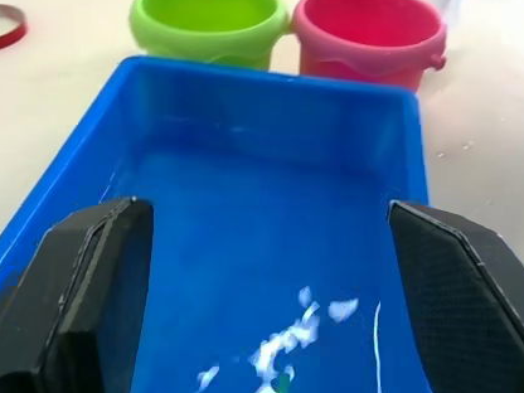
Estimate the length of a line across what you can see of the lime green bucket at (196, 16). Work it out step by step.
Real size ≈ 11.7 cm
Opposite edges: (132, 9), (288, 28)
Size in the image = √((288 − 132)² + (28 − 9)²) = 157 px
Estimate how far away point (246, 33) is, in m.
0.355
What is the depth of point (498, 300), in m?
0.063
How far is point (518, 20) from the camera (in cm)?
57.8
